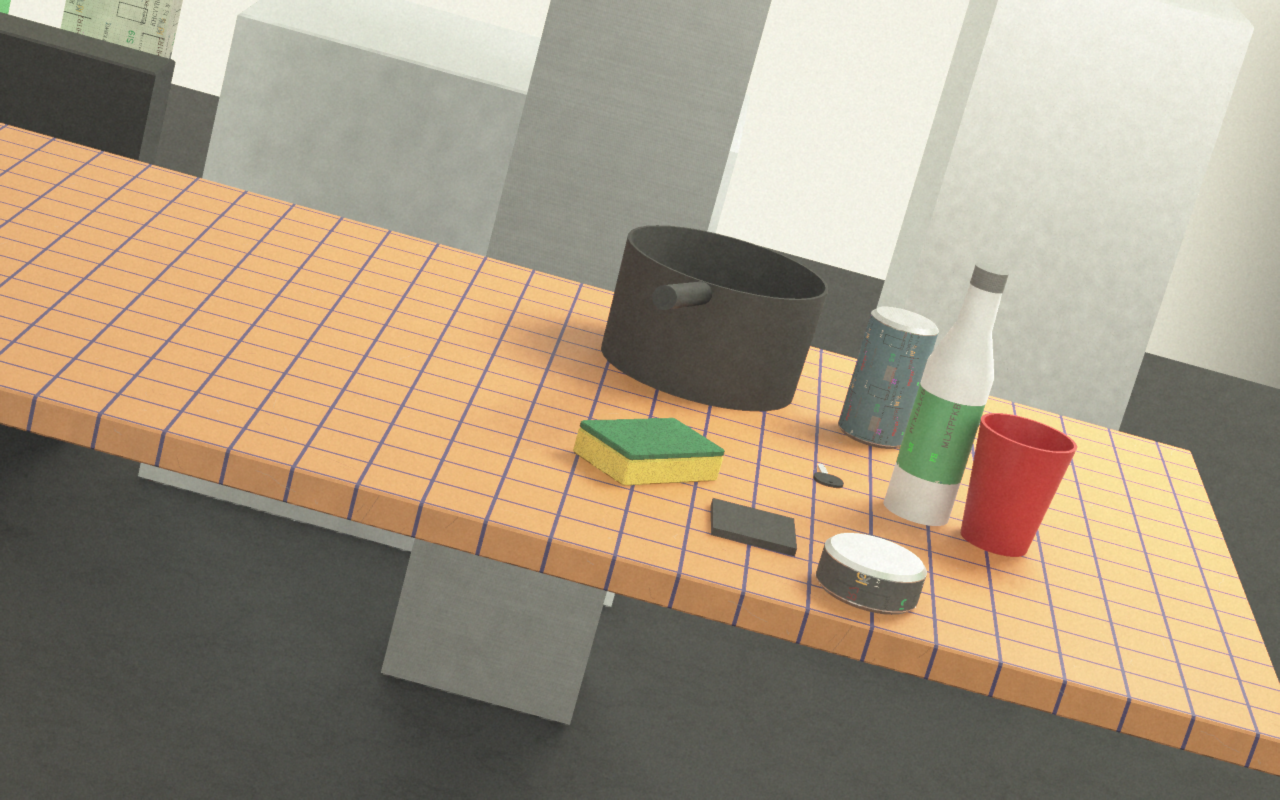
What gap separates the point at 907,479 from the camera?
7.577 ft

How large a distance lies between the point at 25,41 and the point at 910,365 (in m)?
2.25

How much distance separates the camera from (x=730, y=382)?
2.47 metres

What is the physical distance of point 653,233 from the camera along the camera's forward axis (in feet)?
8.50

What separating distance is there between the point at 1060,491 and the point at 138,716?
5.017ft

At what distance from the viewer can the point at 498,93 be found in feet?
13.40

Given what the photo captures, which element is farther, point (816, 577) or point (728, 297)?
point (728, 297)

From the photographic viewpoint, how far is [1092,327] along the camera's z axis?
13.840ft

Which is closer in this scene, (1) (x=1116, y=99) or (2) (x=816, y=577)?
(2) (x=816, y=577)

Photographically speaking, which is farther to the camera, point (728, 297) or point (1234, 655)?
point (728, 297)

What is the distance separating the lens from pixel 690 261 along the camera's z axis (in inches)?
103.44

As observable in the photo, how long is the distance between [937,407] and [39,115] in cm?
239.9

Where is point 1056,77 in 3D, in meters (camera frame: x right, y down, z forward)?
(0.649, -0.503, 4.106)

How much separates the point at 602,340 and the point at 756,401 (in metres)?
0.17

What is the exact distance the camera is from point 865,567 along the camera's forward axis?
207.2 cm

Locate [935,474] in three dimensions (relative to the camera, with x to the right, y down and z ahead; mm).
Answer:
(258, 65, 2299)

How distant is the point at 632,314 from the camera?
2489 mm
